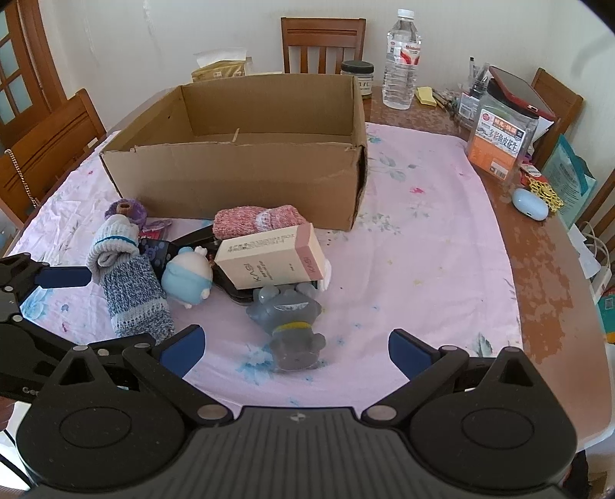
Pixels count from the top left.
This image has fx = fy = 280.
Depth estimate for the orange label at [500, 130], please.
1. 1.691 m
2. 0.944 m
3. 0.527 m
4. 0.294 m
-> 4.
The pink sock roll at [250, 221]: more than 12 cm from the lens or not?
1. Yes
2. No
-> 1.
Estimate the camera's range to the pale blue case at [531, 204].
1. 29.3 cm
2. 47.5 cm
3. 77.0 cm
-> 1.
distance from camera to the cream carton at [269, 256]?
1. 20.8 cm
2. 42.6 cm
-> 1.
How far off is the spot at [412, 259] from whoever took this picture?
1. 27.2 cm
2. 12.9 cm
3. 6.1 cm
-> 1.
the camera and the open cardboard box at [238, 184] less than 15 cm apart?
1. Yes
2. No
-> 2.
